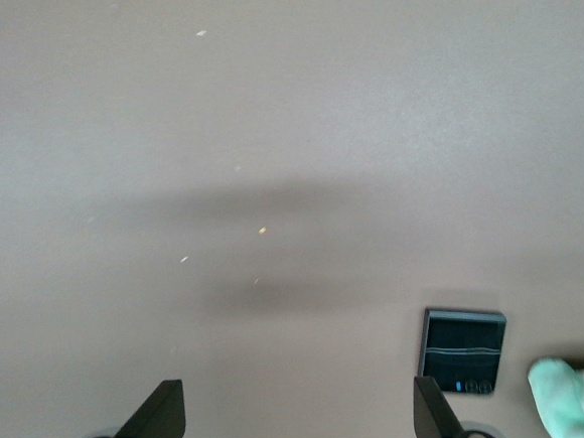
Input: How far from the tips of my gripper is the black folded phone seen at column 463, row 350? Answer in centimeters.
Output: 25.5
